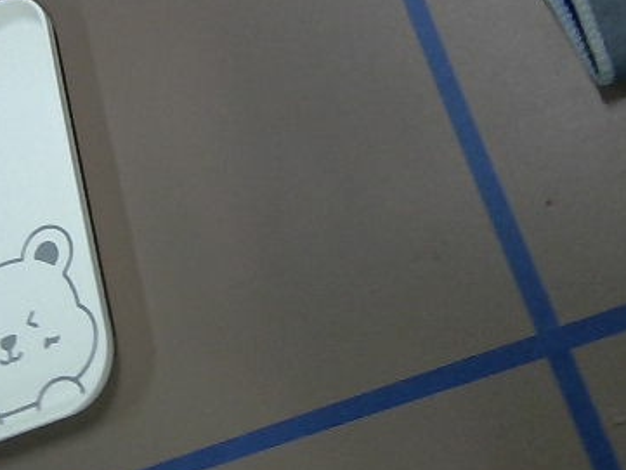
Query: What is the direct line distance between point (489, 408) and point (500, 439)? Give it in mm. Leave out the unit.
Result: 13
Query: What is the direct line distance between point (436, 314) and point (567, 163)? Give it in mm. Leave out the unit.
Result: 87
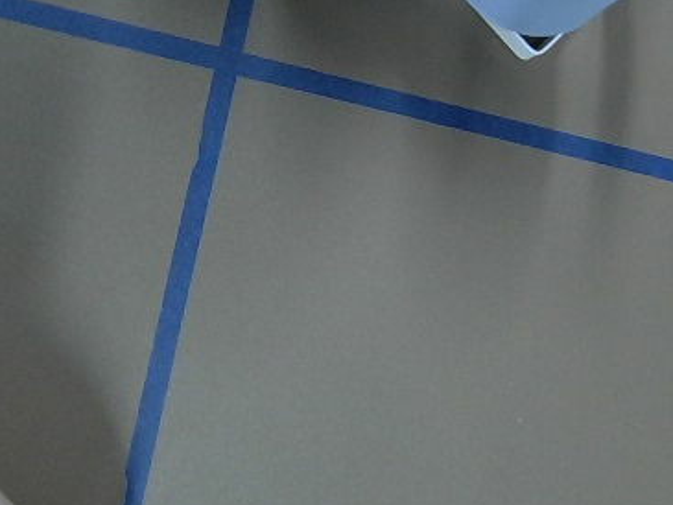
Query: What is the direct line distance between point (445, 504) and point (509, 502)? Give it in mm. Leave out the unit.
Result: 31
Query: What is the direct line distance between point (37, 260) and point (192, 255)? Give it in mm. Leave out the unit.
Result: 64
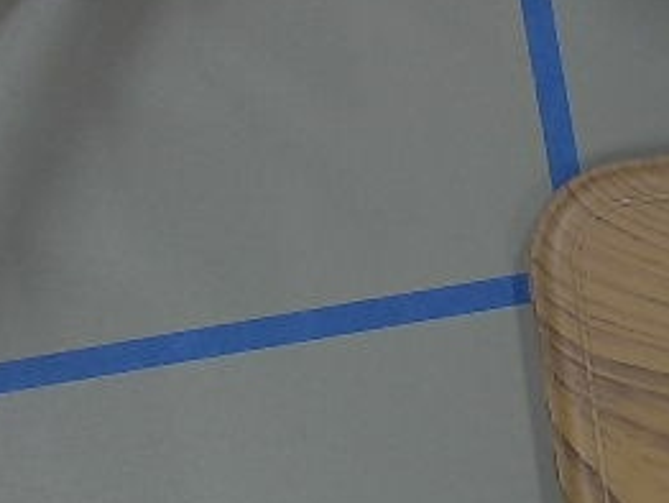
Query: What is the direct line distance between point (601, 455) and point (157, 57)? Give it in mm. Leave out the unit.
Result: 196
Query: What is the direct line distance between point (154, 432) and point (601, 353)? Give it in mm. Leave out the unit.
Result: 149
